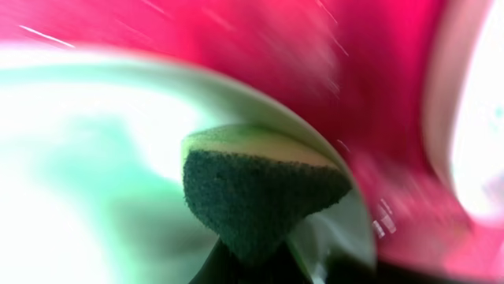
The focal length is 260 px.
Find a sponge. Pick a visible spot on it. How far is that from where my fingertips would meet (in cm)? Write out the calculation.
Where the fingertips would meet: pixel (250, 233), depth ≈ 9.5 cm
Sponge: pixel (261, 181), depth ≈ 6.4 cm
Forward = object depth - fingertip depth = 6.4 - 9.5 = -3.1 cm
Right of the fingertips ≈ 0.3 cm
Down from the fingertips ≈ -2.4 cm
Distance = √(forward² + right² + down²) = √((-3.1)² + 0.3² + (-2.4)²) = 3.9 cm
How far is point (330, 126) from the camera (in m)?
0.100
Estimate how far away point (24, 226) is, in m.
0.066
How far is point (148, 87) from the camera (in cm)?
6.4
